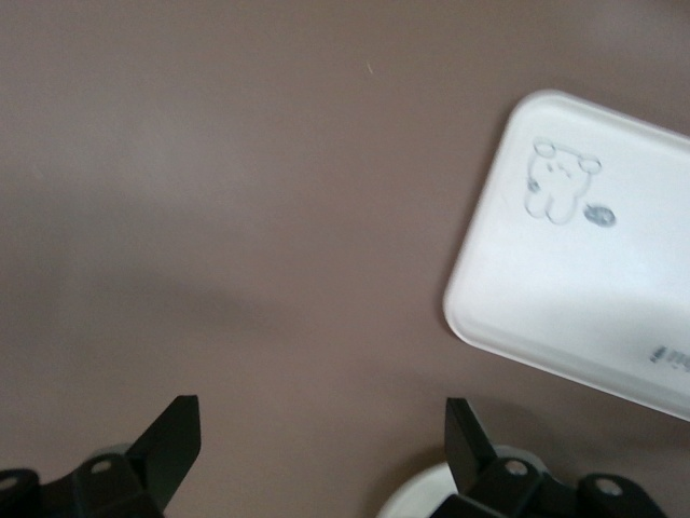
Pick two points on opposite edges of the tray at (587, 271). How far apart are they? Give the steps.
Real size ~ 22.2 cm
Edges: (560, 375), (648, 124)
Size in pixels = sqrt((648 - 560)**2 + (375 - 124)**2) = 266 px
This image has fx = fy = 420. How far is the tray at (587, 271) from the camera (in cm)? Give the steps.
Depth = focal length * real size / size in pixels = 420 * 22.2 / 266 = 35.1 cm
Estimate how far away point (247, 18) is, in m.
0.35
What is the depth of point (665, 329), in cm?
35.3
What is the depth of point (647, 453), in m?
0.36
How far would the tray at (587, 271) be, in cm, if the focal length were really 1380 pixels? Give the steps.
Depth = focal length * real size / size in pixels = 1380 * 22.2 / 266 = 115.2 cm
